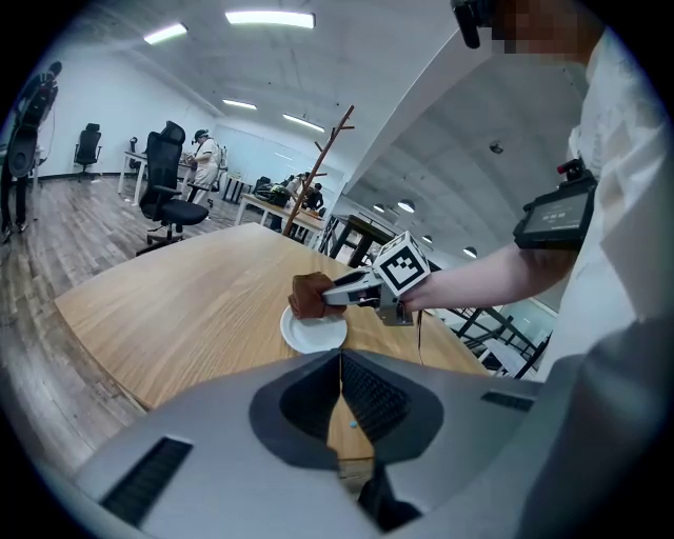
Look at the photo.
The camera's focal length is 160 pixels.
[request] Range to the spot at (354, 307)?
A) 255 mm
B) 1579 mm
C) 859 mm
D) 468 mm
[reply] D)
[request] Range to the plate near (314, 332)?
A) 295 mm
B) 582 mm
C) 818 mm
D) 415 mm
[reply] A)
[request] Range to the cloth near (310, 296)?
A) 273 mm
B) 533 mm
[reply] A)
